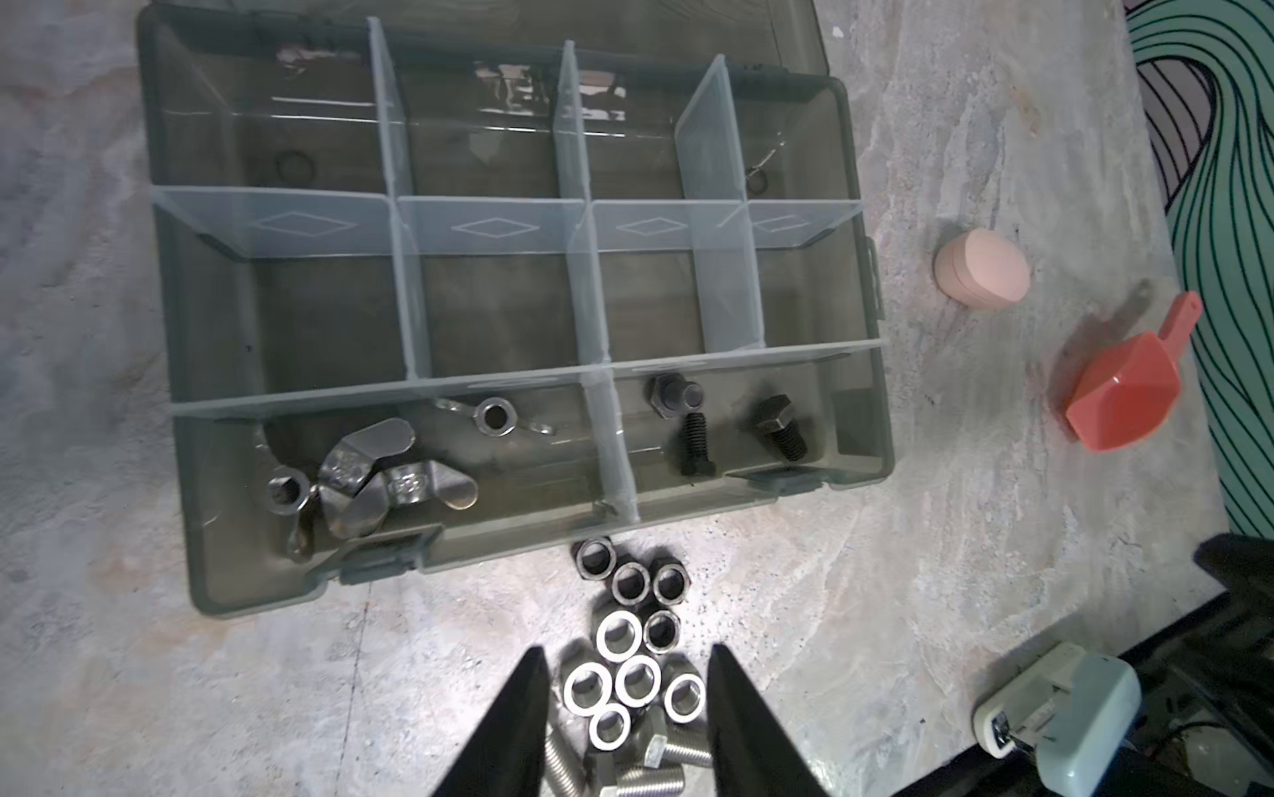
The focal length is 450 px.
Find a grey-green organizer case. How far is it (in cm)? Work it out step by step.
Location: (533, 225)
Endpoints: (165, 313), (872, 247)
Span in pixels = sqrt((872 - 165)^2 + (313 - 247)^2) = 710 px
Physical span ≈ 29.7 cm
Distance = focal length * physical span / span in pixels = 450 * 29.7 / 710 = 18.8 cm
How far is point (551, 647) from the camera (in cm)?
22.5
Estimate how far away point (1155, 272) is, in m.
0.377
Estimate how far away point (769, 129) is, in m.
0.266
